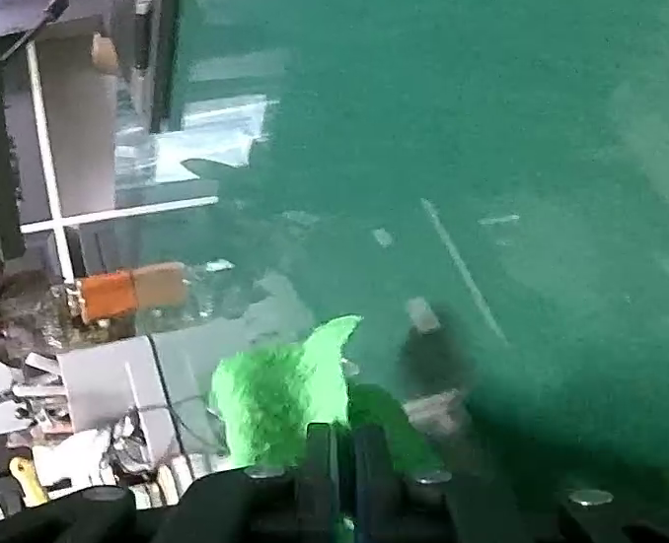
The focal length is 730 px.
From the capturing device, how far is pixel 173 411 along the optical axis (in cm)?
63.3

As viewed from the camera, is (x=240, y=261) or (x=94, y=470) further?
(x=94, y=470)

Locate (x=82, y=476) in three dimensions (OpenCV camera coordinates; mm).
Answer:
(-246, 201, 673)

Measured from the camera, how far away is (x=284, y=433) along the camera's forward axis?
0.16m

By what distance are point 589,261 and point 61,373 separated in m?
0.59

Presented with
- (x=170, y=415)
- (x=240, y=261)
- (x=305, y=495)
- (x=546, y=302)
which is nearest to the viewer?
(x=305, y=495)

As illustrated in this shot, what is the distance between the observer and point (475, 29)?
0.16 meters

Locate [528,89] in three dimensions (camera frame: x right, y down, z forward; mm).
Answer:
(40, -38, 145)

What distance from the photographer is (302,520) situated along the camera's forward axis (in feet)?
0.30

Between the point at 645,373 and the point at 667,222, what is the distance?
2.9cm

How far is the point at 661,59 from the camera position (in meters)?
0.11

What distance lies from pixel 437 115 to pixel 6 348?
2.409 feet

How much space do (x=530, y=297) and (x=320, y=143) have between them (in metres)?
0.11

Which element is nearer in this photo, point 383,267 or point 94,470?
point 383,267

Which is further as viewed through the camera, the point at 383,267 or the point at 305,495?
the point at 383,267

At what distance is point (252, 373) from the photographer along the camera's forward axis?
16.8cm

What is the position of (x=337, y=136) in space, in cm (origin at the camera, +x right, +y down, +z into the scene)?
(0.1, -4.3, 23.2)

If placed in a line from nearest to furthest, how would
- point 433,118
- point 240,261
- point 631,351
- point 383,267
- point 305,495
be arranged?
point 305,495 < point 631,351 < point 433,118 < point 383,267 < point 240,261

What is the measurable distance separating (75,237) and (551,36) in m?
1.55

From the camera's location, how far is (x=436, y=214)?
0.19 m

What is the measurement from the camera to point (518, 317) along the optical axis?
0.532 ft

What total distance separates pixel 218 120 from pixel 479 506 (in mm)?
288

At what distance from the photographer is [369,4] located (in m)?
0.20
